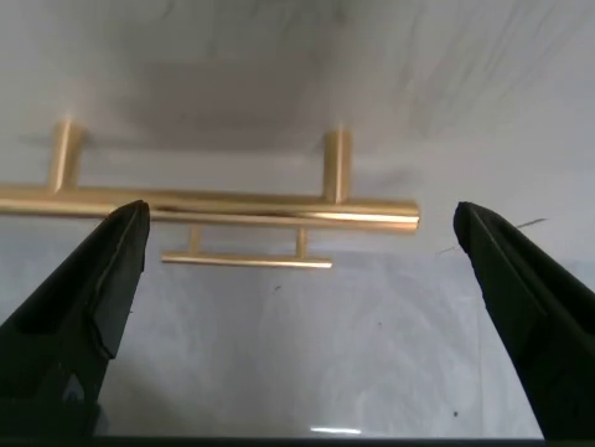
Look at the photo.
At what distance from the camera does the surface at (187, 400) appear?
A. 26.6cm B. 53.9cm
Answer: B.
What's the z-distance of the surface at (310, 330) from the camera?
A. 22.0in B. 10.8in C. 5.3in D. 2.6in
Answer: A.
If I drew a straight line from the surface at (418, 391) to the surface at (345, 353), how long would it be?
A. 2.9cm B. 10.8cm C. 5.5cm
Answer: B.
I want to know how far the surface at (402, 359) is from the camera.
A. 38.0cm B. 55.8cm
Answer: B.
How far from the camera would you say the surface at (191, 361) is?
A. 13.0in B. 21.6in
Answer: B.
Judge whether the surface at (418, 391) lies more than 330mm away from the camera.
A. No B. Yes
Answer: B.
